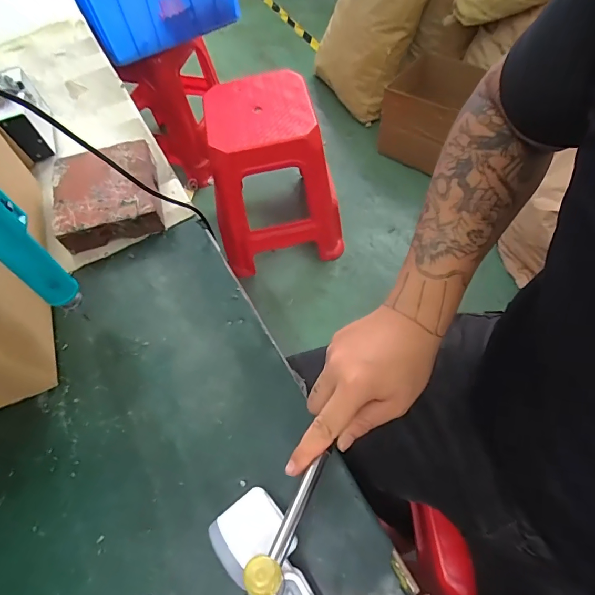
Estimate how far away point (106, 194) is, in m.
0.55
